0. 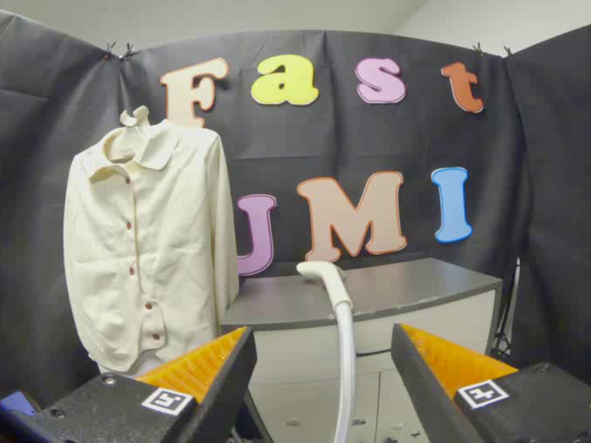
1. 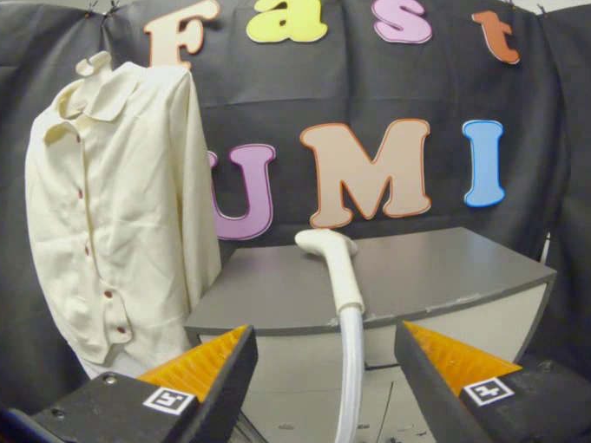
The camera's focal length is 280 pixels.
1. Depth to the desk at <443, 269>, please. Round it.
40 cm
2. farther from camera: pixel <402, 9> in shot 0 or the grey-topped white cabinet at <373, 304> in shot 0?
Pixel <402, 9> in shot 0
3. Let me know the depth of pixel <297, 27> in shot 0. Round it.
159 cm
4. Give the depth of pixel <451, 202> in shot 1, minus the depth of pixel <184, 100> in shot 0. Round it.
-17 cm
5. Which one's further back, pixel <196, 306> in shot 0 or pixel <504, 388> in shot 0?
Pixel <196, 306> in shot 0
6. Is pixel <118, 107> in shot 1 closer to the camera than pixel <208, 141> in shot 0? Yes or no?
Yes
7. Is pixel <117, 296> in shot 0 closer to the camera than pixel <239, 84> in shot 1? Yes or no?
Yes
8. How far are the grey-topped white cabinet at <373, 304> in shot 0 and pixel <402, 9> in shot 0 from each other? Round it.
232 cm
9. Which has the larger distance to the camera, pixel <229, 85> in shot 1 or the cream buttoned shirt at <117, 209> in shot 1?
Pixel <229, 85> in shot 1
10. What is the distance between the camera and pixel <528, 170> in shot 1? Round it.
62 cm
